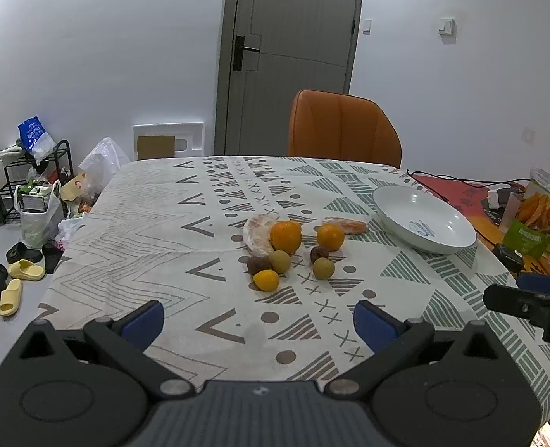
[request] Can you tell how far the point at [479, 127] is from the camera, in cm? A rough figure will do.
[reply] about 89 cm
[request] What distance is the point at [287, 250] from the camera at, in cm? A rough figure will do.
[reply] about 36 cm
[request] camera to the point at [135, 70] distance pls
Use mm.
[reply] about 1415 mm
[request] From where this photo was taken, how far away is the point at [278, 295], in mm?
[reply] about 303 mm
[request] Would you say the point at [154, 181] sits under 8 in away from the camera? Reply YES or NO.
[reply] NO
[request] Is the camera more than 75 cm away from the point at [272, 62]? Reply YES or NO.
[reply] YES
